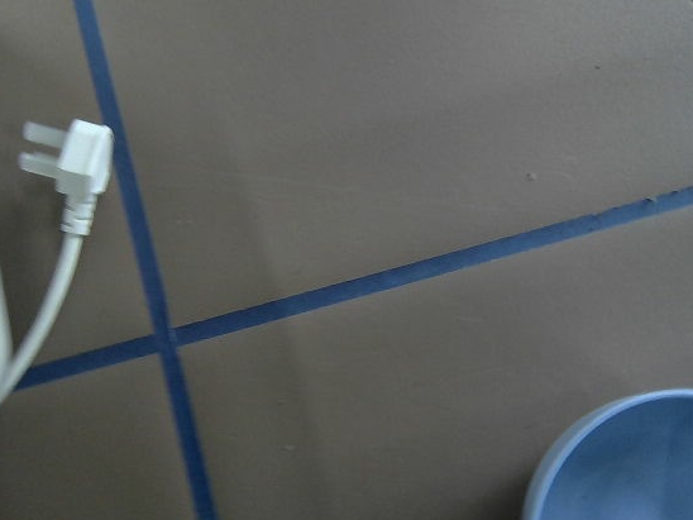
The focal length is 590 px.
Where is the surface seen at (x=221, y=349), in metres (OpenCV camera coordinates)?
(-0.061, 0.044, 0.289)

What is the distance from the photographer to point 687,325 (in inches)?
11.98

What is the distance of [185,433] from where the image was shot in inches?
11.17

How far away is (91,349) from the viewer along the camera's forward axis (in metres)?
0.285

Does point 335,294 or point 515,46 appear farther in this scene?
point 515,46

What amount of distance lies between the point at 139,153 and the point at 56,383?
0.390ft

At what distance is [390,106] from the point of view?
30.8 cm

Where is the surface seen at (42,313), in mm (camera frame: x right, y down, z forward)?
(-147, 26, 287)

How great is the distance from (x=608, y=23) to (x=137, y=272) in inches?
11.17

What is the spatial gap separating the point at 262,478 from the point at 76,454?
8.9cm

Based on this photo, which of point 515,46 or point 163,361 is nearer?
point 163,361

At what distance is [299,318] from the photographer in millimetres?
292

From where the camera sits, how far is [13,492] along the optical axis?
276mm

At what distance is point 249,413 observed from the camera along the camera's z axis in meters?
0.286

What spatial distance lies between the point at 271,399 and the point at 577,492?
158 mm

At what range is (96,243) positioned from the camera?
29.2 centimetres

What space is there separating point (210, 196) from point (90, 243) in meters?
0.062

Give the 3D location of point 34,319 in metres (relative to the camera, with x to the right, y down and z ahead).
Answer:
(-0.151, 0.029, 0.287)

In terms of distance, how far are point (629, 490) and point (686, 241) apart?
13.3 cm

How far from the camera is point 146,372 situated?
286mm
